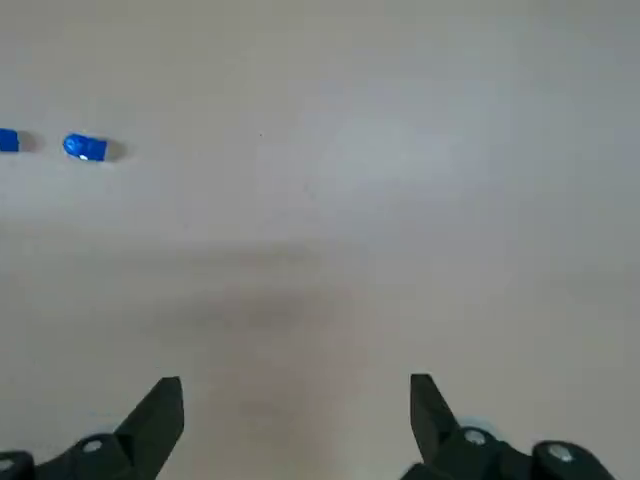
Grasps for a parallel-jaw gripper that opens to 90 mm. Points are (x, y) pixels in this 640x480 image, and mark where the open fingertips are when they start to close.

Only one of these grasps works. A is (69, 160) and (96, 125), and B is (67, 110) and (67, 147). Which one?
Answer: A

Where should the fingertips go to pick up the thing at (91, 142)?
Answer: [[86, 166], [90, 129]]

